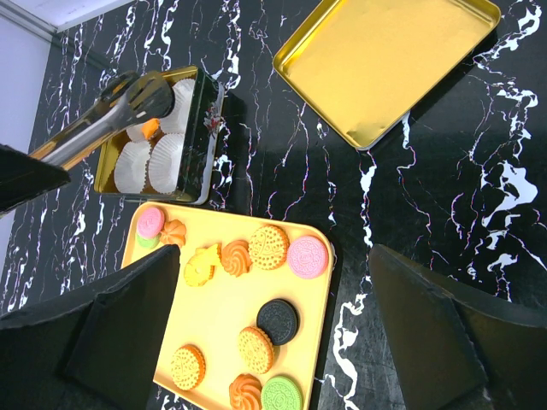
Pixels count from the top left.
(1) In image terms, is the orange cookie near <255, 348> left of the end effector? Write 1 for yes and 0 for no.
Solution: 1
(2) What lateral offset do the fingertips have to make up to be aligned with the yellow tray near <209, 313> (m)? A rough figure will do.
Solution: 0.08 metres to the left
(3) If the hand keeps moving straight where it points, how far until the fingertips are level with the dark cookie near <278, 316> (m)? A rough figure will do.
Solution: Approx. 0.06 metres
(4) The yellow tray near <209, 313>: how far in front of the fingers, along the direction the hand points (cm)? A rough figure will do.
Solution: Approx. 8 centimetres
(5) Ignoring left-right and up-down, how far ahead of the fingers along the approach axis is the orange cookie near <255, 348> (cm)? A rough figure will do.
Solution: Approx. 3 centimetres
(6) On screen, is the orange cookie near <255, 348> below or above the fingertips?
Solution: Below
